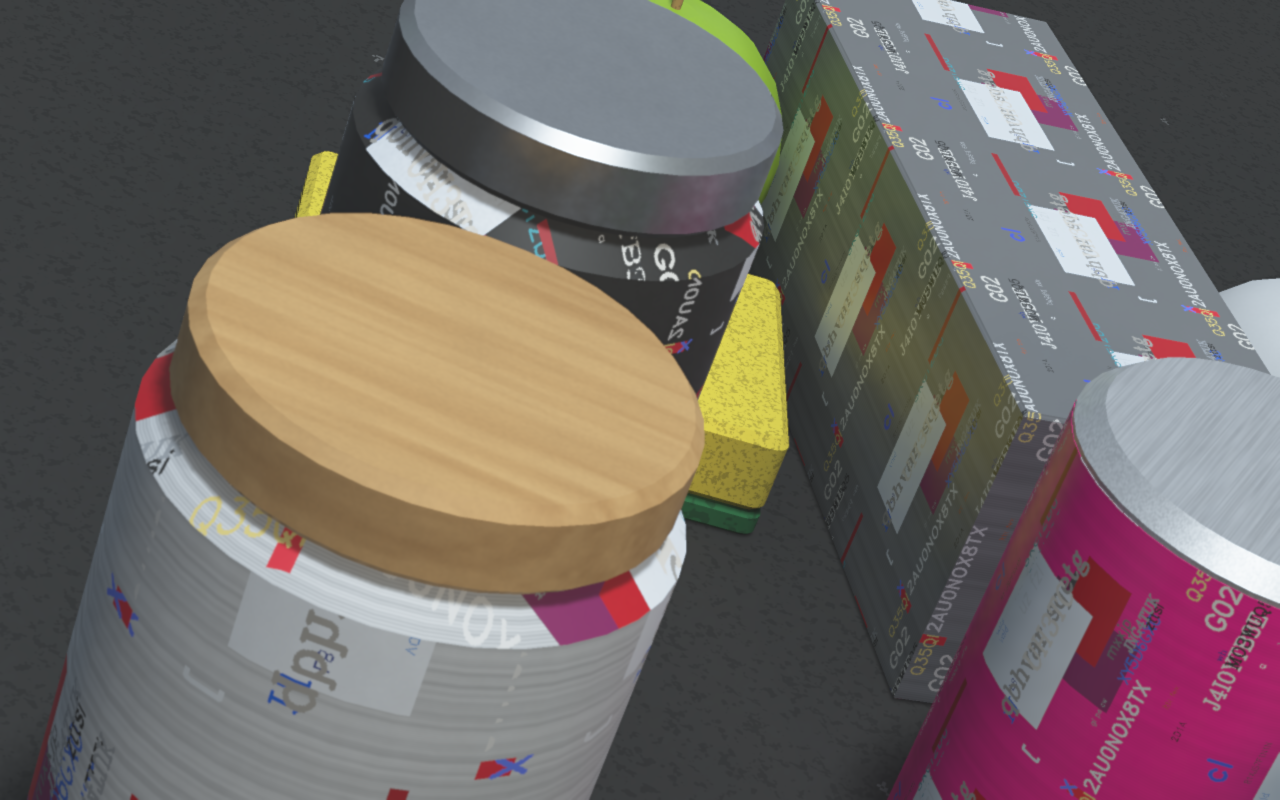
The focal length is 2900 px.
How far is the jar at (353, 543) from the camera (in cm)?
40.2
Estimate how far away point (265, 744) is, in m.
0.390
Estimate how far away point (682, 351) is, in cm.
47.8
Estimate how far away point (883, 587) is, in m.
0.604
